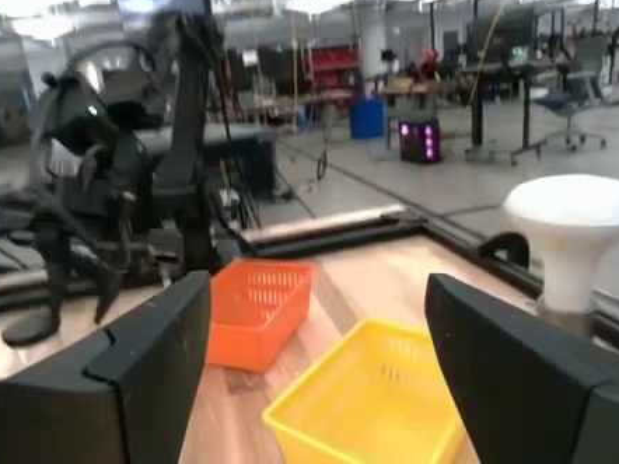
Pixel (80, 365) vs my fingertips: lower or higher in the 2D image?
Pixel (80, 365) is lower in the 2D image.
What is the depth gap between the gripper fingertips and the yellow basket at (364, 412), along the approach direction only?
Roughly 19.8 centimetres.
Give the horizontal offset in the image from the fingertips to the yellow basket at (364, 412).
Just about 6.2 centimetres to the right.
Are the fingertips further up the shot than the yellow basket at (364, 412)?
Yes.
